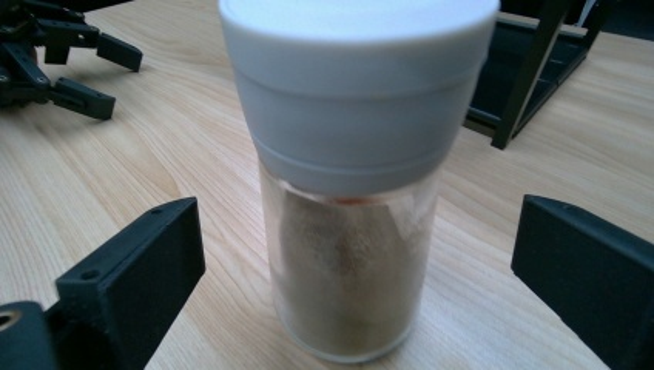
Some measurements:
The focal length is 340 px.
1. Does the surface at [219, 301] lie beyond 0.4 meters of the camera?
No
2. Find the real distance, not the image one, between the surface at [633, 339] and the surface at [642, 211]. Roughly is fine.
0.19 meters
3. please estimate depth for the surface at [633, 339]
Roughly is fine.
0.07 meters
